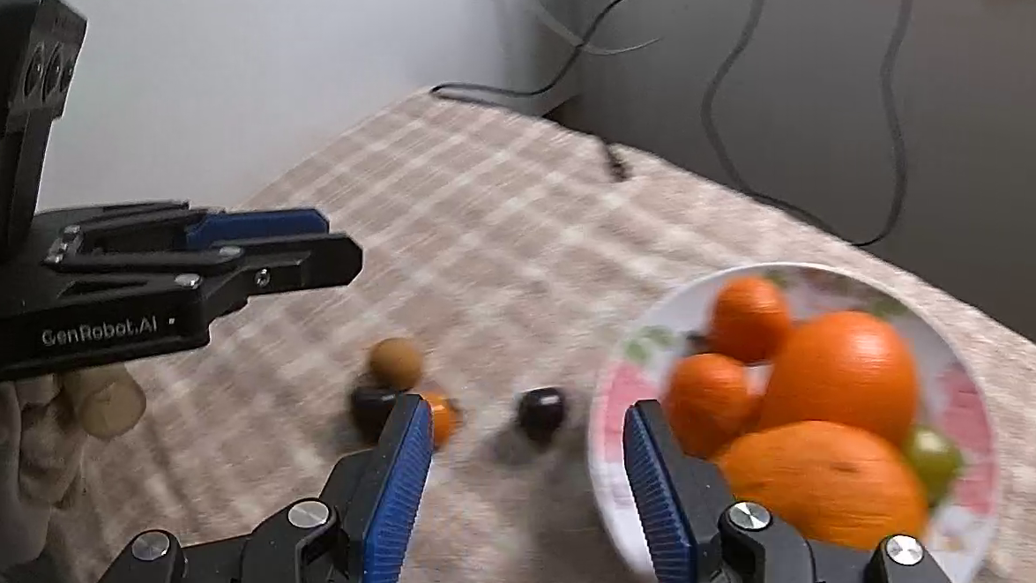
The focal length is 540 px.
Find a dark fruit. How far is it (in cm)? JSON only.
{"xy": [541, 411], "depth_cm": 22.0}
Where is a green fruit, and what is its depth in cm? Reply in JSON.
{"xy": [933, 455], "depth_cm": 15.6}
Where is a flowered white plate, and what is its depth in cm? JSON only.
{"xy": [639, 368], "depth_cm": 21.7}
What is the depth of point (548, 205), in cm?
34.4
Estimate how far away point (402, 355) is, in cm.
25.1
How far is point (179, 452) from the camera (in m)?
0.231
